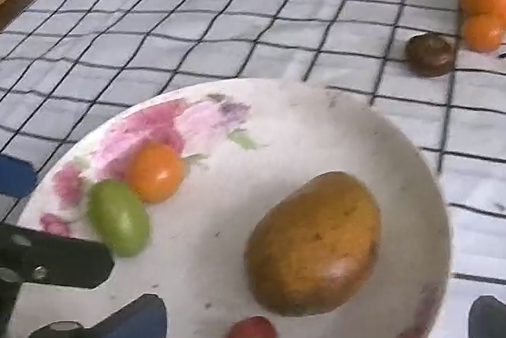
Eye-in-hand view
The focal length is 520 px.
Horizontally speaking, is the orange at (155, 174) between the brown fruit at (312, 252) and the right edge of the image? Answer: no
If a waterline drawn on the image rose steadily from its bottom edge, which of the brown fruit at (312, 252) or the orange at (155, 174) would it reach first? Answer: the brown fruit
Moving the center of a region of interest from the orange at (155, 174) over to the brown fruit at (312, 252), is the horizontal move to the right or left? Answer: right
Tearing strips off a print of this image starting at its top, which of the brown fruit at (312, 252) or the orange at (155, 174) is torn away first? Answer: the orange
